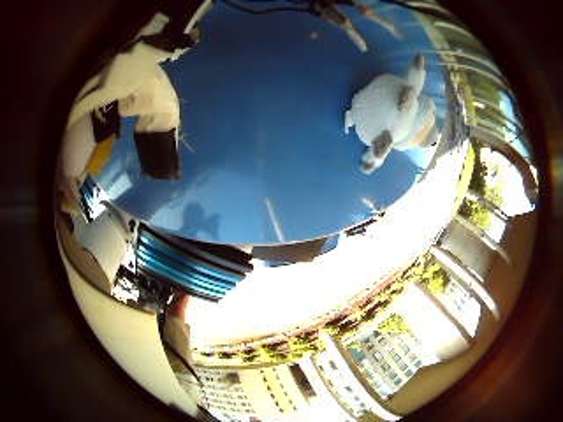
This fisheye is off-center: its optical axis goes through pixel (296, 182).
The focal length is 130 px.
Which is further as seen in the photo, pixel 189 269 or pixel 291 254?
pixel 291 254

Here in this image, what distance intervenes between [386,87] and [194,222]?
0.246 meters

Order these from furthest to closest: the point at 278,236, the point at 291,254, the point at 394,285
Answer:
the point at 394,285
the point at 291,254
the point at 278,236

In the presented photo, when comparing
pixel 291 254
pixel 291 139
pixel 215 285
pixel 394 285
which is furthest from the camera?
pixel 394 285

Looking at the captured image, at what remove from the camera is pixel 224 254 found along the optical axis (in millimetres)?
228

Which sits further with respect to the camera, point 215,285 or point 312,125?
point 215,285

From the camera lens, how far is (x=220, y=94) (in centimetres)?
9.1

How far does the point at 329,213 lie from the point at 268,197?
0.321 feet

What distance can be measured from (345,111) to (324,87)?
0.039m

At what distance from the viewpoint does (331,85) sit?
118 mm

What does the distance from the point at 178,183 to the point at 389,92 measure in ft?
0.727

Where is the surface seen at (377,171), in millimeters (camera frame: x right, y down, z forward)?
(137, -39, 198)

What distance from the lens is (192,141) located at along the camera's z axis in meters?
0.099

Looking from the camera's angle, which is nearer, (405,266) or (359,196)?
(359,196)

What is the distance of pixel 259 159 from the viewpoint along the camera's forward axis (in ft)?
0.426

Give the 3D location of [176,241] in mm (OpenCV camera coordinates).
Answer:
(-200, 79, 168)

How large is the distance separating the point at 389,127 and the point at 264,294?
204.6 cm

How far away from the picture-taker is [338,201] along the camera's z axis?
0.192 m

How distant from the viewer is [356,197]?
0.669ft

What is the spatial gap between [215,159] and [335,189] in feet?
0.492

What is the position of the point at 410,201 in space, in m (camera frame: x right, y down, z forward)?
(2.324, 0.123, 2.129)

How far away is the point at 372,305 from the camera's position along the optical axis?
366.2 cm

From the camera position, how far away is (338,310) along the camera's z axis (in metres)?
3.065
